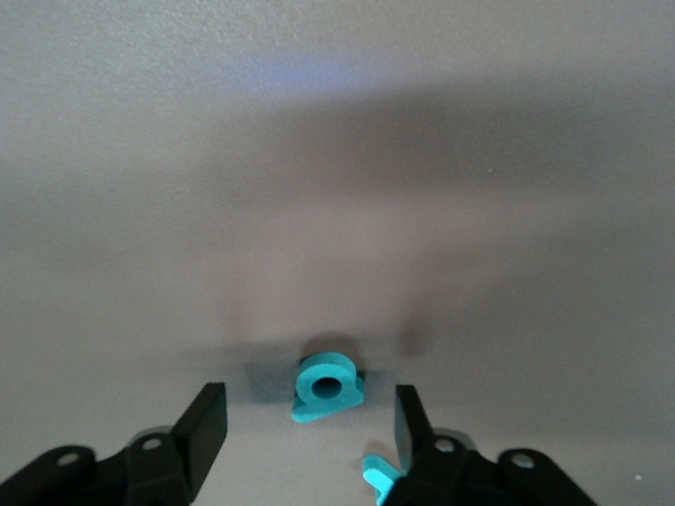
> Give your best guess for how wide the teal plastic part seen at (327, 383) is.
Roughly 2.5 centimeters
